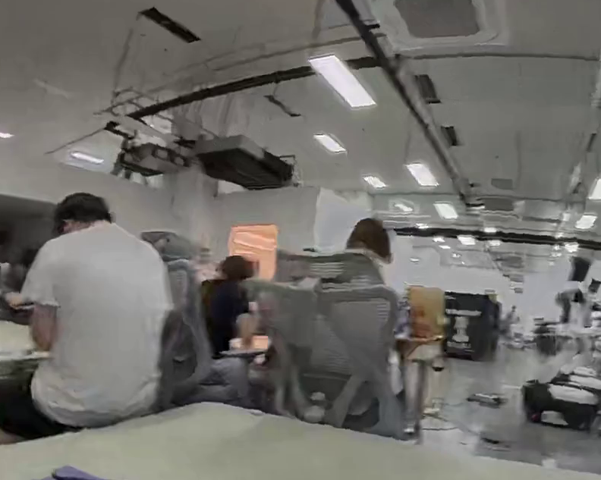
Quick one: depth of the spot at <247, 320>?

2.13 m

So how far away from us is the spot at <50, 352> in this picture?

1.19 m

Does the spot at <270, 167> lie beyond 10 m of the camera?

no

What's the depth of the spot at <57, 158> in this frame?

6.98 m

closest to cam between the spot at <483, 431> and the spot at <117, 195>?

the spot at <483, 431>

